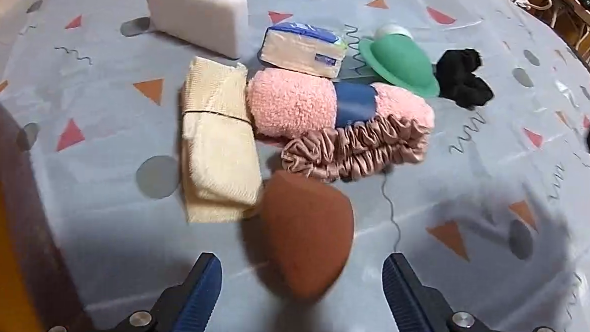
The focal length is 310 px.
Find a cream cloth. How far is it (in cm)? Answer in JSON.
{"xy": [221, 176], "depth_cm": 15.6}
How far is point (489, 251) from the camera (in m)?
0.19
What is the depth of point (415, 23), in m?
0.30
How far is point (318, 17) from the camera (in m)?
0.28
